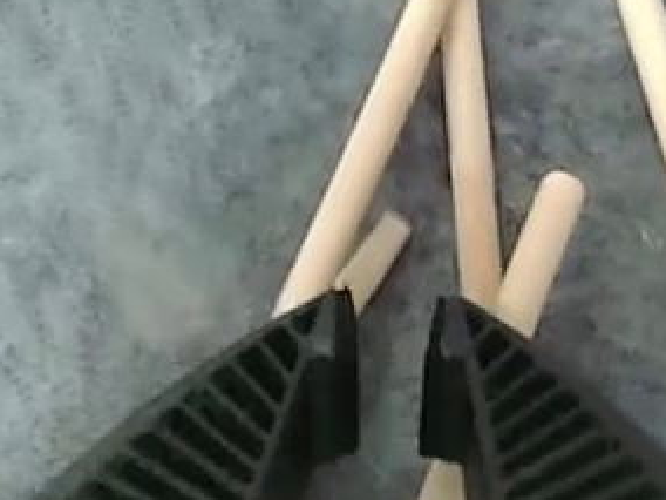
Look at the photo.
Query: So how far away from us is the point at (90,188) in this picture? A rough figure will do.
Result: around 17 cm
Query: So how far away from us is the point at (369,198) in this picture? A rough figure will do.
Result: around 15 cm
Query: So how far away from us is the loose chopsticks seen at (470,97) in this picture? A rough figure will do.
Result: around 15 cm
